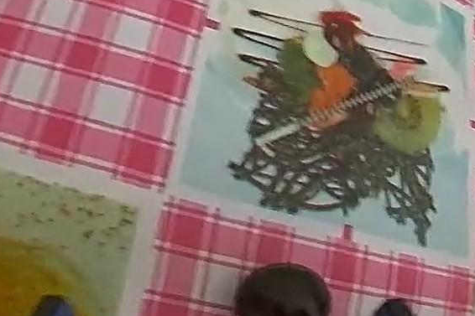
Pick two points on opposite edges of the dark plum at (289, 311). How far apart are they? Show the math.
Physical size ≈ 2.7 cm
Edge pixels: (233, 311), (331, 311)
Size in the image = 331 - 233 = 98 px
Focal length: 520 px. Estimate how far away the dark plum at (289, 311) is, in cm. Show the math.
Distance from the camera = focal length · physical size / size in the image = 520 · 2.7 / 98 = 14.3 cm
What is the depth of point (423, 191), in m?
0.180
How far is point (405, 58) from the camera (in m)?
0.195
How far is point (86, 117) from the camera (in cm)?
14.8
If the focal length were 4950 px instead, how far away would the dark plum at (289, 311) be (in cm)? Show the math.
Distance from the camera = focal length · physical size / size in the image = 4950 · 2.7 / 98 = 136.4 cm
